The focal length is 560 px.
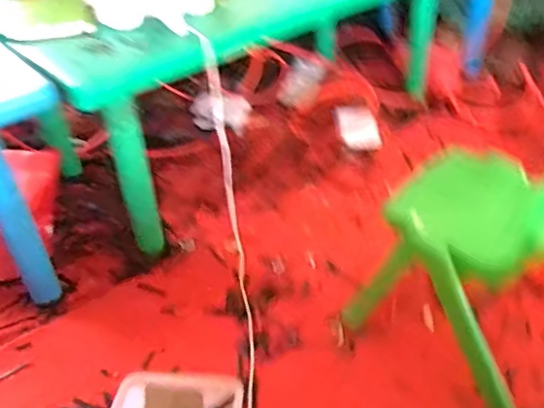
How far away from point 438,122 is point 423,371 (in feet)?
3.282

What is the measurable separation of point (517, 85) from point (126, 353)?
63.80 inches

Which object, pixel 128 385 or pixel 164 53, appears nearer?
pixel 128 385

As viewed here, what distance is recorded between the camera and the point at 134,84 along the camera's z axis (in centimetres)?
115.3

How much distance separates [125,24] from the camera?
1299 mm

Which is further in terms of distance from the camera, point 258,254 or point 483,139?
point 483,139

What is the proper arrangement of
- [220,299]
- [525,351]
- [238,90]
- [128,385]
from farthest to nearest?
[238,90] → [220,299] → [525,351] → [128,385]

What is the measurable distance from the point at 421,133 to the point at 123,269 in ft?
3.200

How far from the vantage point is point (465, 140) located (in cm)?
168.7

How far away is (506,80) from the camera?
78.96 inches

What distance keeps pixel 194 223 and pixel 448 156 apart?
63.4 centimetres

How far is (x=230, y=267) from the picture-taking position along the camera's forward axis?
1276 millimetres

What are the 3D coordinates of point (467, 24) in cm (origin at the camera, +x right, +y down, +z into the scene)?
(70.9, -64.9, 194.9)

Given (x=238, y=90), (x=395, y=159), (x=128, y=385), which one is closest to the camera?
(x=128, y=385)

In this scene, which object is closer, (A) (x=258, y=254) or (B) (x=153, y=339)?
(B) (x=153, y=339)

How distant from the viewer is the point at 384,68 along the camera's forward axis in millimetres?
2330

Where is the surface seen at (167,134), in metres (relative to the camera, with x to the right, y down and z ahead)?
(-0.311, -0.212, 1.718)

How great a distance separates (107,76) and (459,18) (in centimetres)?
135.1

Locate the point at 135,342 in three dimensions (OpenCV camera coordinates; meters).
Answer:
(-0.276, 0.282, 1.186)

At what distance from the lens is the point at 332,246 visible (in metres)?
1.421

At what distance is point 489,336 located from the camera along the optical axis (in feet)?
3.725

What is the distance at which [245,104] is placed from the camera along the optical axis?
195.8cm

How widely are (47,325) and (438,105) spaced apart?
134.2 cm
